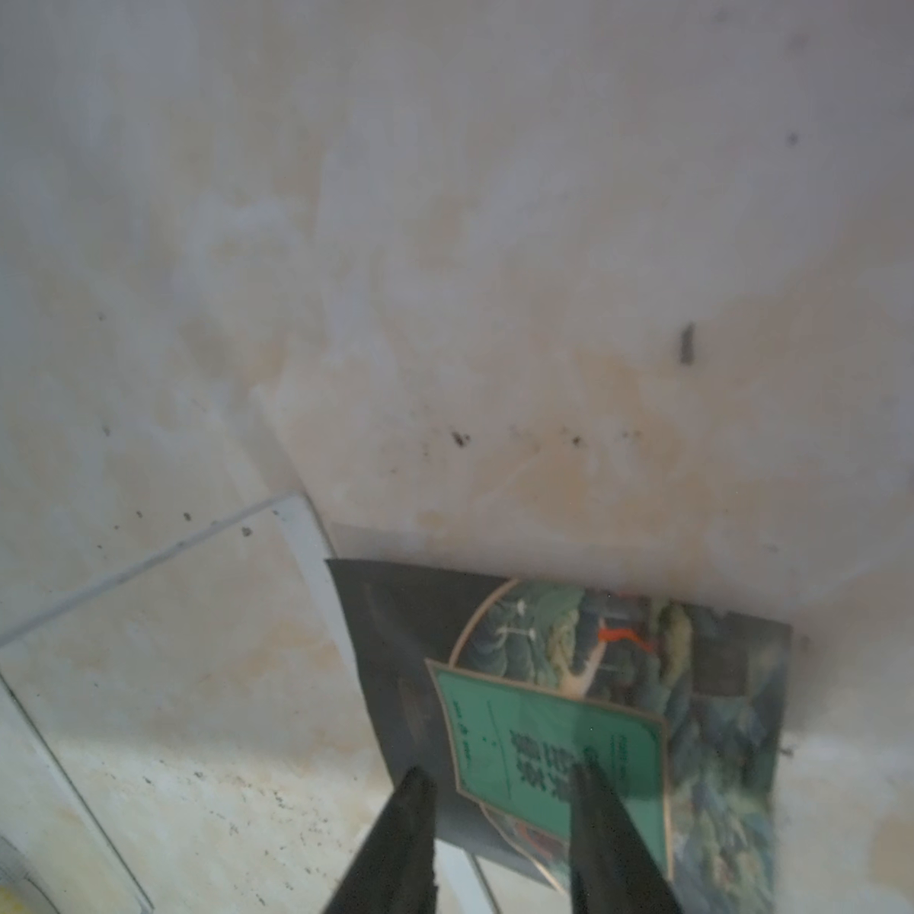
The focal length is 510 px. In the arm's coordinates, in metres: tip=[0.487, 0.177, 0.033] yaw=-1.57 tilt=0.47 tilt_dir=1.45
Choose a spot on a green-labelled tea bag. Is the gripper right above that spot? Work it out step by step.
Green-labelled tea bag: at (616, 695)
Spot straight below the gripper: (539, 720)
Offset right in the picture ~ 0.015 m
Offset up in the picture ~ 0.013 m
Picture right, in the arm's axes = (cos(yaw), sin(yaw)) = (cos(-1.57), sin(-1.57)) = (0.001, -1.000)
Picture up, in the arm's axes = (-sin(yaw), cos(yaw)) = (1.000, 0.001)
Move = offset right * picture right + offset up * picture up = 0.015 * (0.001, -1.000) + 0.013 * (1.000, 0.001) = (0.013, -0.015) m
New position = tip + move = (0.487, 0.177) + (0.013, -0.015) = (0.500, 0.162) m
Distance to move = sqrt(0.013**2 + (-0.015)**2) = 0.01985 m
Lined up (within 0.02 m)? 0.01985 < 0.02, so yes
